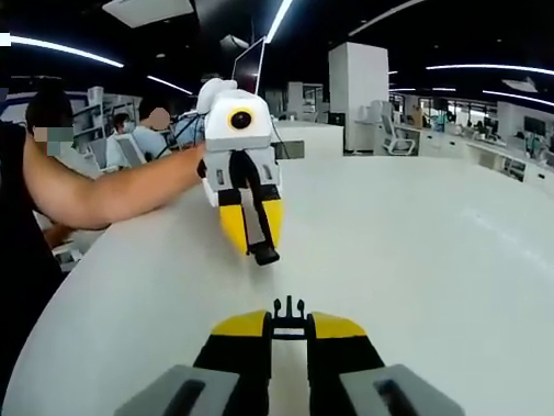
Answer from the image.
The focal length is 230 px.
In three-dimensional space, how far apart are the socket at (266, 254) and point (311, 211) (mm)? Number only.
150

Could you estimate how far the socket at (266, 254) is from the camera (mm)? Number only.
193

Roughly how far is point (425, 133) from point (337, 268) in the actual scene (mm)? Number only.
3087

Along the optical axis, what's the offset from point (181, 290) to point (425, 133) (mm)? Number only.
2255

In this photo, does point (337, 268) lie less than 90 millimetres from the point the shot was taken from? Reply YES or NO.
NO

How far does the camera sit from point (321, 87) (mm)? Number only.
5192

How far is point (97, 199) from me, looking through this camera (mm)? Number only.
297

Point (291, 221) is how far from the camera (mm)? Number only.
302

